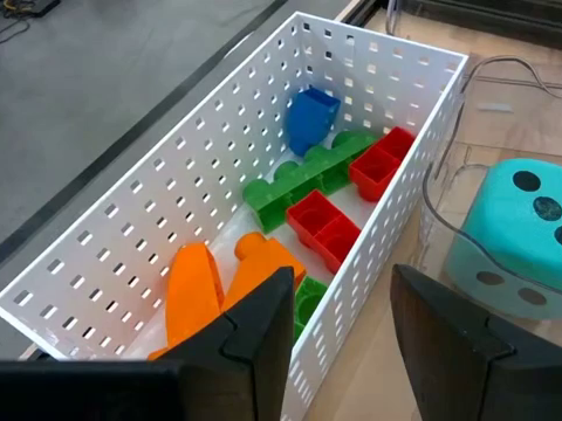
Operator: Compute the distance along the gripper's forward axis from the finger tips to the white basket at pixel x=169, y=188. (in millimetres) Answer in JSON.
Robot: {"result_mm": 147}
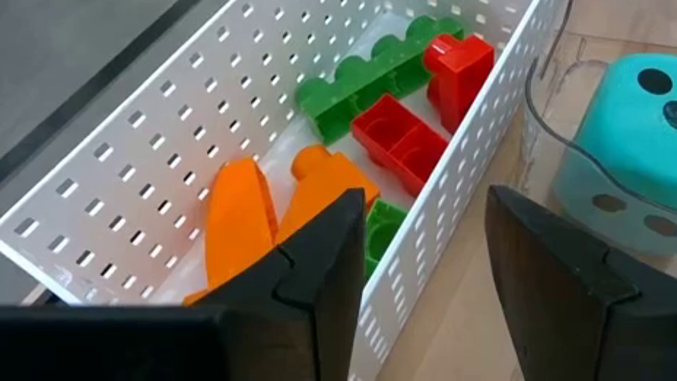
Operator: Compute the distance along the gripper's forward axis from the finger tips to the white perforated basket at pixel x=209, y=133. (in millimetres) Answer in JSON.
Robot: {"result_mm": 151}
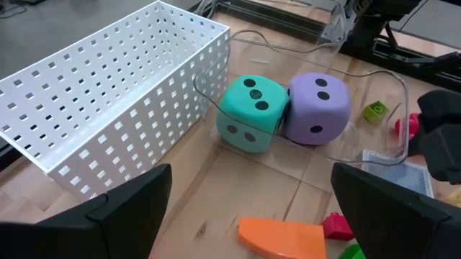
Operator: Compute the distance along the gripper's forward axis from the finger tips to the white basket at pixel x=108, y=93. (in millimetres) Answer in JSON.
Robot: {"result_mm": 276}
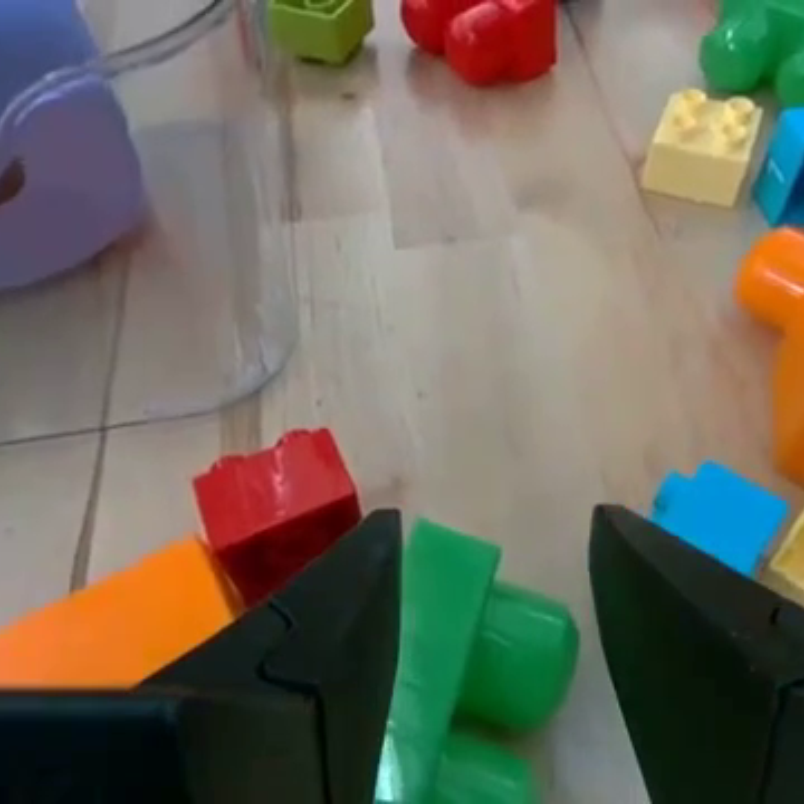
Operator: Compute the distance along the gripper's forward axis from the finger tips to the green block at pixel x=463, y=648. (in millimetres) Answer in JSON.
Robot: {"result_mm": 13}
